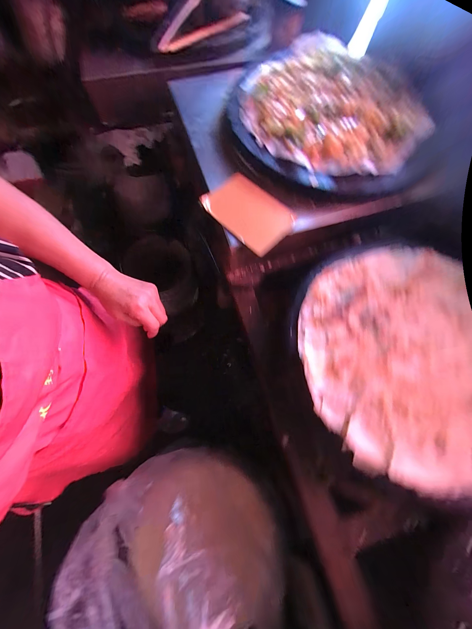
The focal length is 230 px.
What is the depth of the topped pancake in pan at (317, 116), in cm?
42.4
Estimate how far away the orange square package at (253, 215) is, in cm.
36.9
